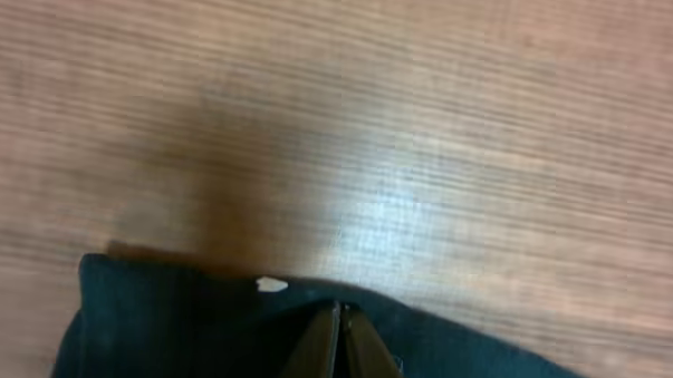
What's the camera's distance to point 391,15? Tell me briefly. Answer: About 0.110 m from the camera.
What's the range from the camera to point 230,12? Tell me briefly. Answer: Looks like 0.104 m.
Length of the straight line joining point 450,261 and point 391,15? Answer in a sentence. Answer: My estimate is 0.077 m.
